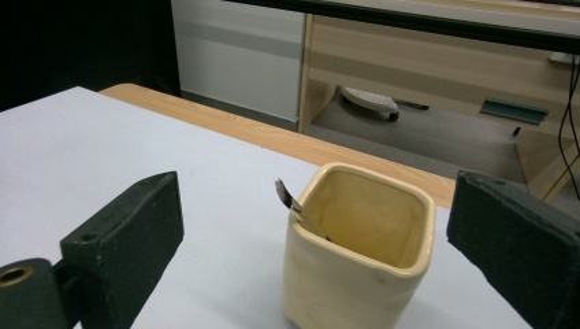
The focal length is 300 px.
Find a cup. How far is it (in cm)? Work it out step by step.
Pixel: (353, 274)
Edges: (285, 242), (430, 256)
Apparent size = √((430 − 285)² + (256 − 242)²) = 146 px
Real size ≈ 8.0 cm
Distance from the camera = focal length × real size ÷ apparent size = 300 × 8.0 ÷ 146 = 16.4 cm
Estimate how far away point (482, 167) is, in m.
1.51
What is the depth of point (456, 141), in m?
1.70
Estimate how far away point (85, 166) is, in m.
0.37
